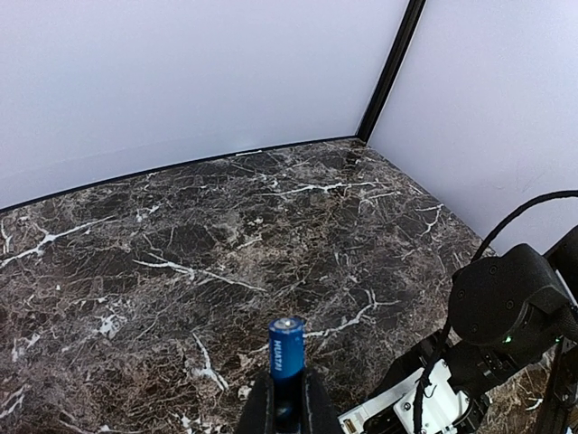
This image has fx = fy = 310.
In this image, the depth of the bluish battery at 287,348 is roughly 8.4 cm.
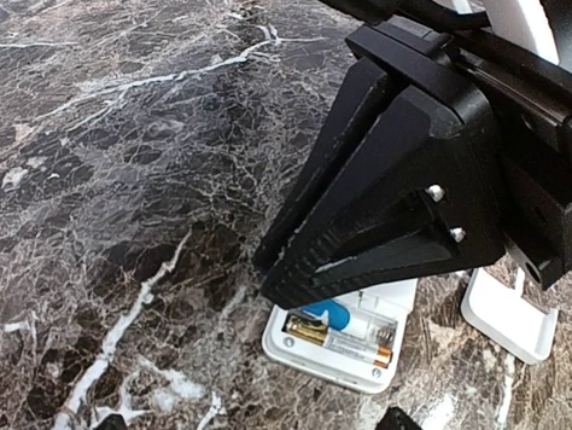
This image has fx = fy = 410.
In this image, the depth of the pale tan battery at 350,343 is roughly 15.3 cm.
